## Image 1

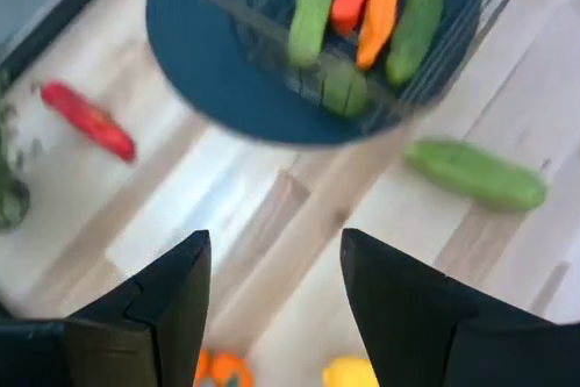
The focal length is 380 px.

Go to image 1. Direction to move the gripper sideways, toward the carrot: right.
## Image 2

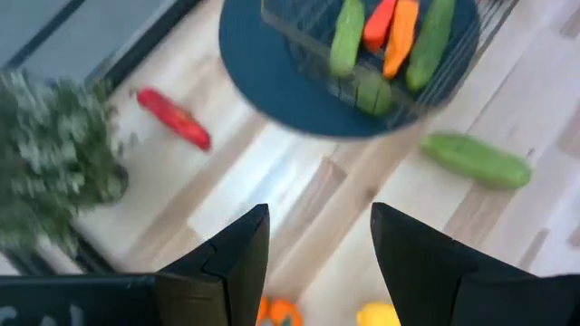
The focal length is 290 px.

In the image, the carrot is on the right.
